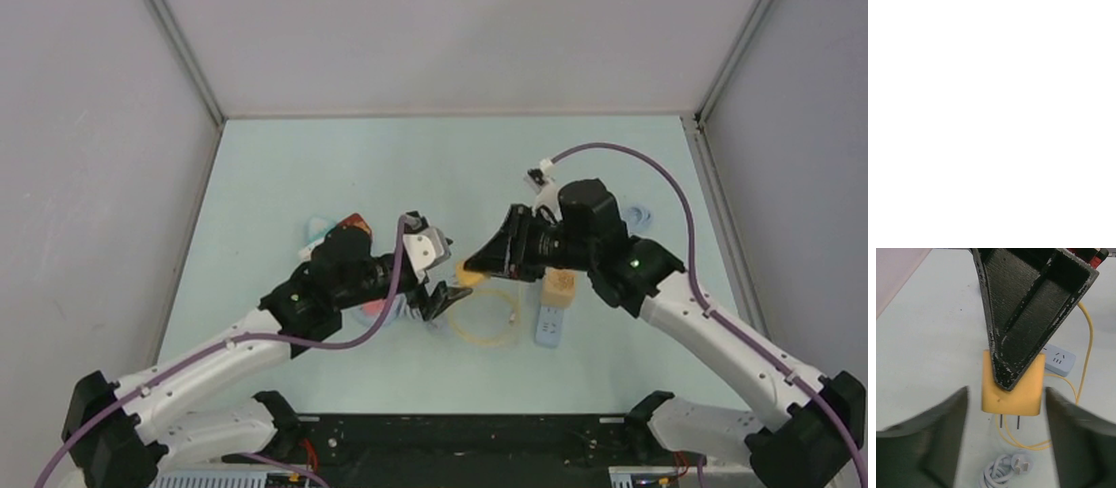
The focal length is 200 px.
**Question:** What is the remaining forward travel for the fingers to reach the white power strip near (x=1059, y=359)? Give it in cm. Return JSON.
**Answer:** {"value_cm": 18.1}

**Question:** On which side, left or right, of the fingers is the white power strip near (x=1059, y=359)? Return JSON.
**Answer:** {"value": "right"}

